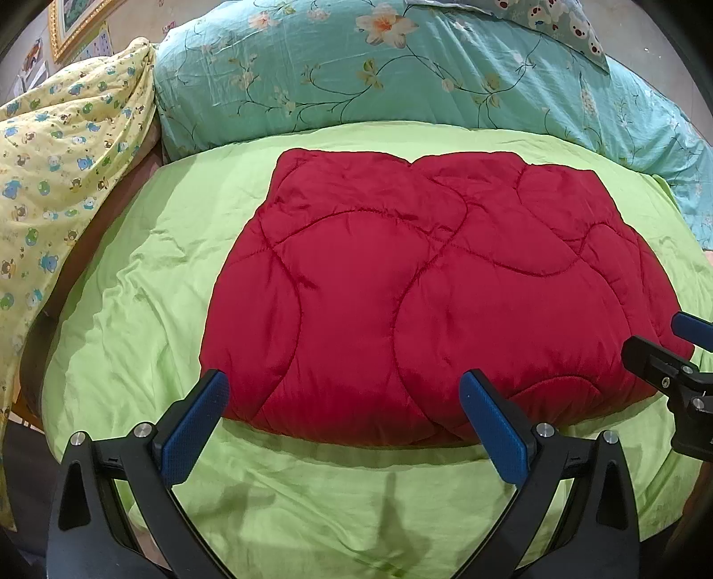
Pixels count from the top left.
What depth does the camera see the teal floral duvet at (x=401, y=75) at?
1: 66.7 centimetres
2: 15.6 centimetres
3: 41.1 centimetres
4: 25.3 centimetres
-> 3: 41.1 centimetres
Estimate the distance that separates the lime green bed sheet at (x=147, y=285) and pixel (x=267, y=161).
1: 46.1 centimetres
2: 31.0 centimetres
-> 2: 31.0 centimetres
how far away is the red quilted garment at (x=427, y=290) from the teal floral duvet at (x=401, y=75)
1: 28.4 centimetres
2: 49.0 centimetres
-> 2: 49.0 centimetres
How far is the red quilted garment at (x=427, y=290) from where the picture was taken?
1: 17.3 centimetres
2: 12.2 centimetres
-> 1: 17.3 centimetres
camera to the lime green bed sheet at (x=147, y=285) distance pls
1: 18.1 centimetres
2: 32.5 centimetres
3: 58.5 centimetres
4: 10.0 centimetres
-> 2: 32.5 centimetres
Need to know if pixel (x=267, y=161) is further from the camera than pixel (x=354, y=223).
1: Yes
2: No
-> 1: Yes
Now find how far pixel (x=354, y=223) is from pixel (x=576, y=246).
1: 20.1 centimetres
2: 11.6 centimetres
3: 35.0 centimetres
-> 1: 20.1 centimetres
